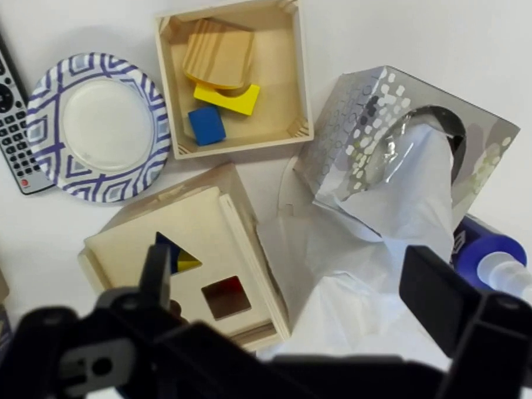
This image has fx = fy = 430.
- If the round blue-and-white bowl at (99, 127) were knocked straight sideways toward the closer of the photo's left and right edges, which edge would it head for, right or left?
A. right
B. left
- B
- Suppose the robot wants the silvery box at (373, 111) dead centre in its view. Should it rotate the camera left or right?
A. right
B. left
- A
